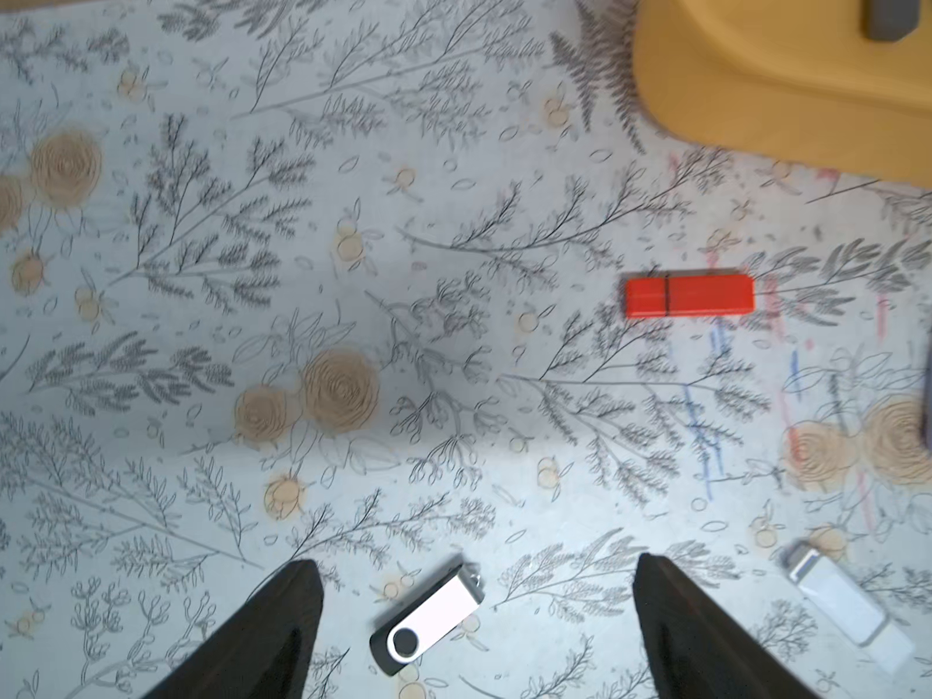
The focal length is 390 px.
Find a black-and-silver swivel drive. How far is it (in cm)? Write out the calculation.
Pixel: (429, 610)
Endpoints: (376, 661), (478, 577)
Span in the image = √((478 - 376)² + (661 - 577)²) = 132 px
Actual span ≈ 5.7 cm
Distance = focal length × actual span / span in the image = 390 × 5.7 / 132 = 16.8 cm
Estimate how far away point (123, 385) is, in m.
0.197
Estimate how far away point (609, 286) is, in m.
0.186
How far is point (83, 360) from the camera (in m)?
0.199
